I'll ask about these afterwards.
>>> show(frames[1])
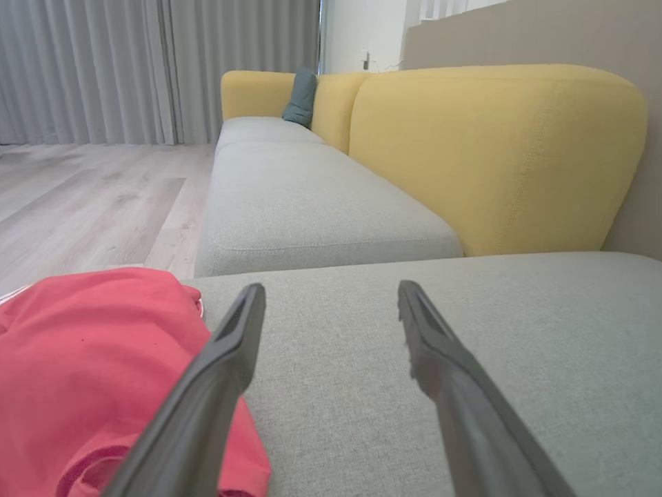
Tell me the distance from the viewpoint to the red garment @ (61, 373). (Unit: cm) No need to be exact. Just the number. 20
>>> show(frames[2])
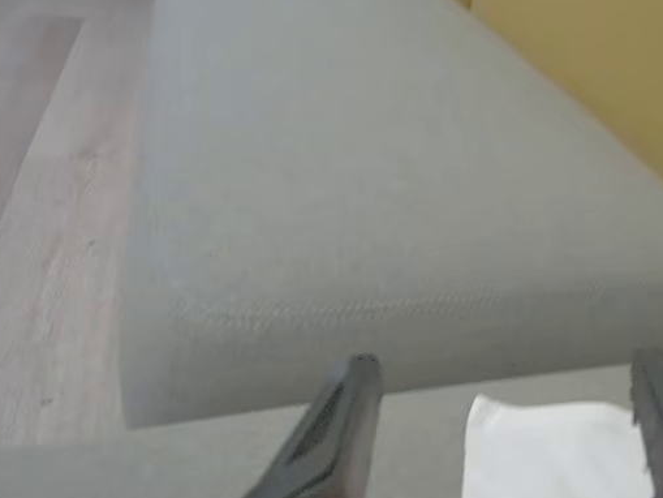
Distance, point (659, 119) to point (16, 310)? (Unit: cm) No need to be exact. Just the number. 90
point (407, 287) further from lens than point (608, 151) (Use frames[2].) no
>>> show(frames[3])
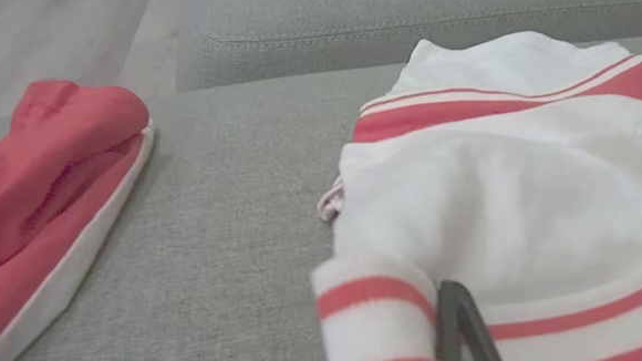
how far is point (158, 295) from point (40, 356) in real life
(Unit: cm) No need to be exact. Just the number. 4
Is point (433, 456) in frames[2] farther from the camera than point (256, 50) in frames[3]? no
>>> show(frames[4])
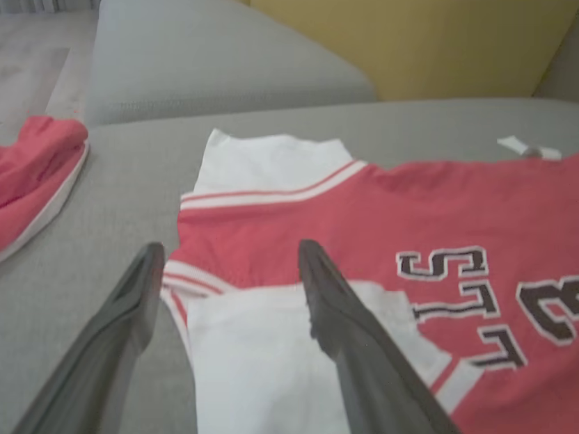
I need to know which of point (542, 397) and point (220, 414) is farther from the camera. point (542, 397)
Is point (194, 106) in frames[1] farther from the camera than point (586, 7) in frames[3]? yes
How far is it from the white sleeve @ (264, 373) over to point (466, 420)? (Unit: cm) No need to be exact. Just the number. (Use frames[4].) 9
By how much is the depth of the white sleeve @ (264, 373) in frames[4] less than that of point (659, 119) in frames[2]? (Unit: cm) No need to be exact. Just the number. 59
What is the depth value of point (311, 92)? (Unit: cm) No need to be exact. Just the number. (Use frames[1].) 226
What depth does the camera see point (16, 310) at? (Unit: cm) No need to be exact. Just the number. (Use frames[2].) 99
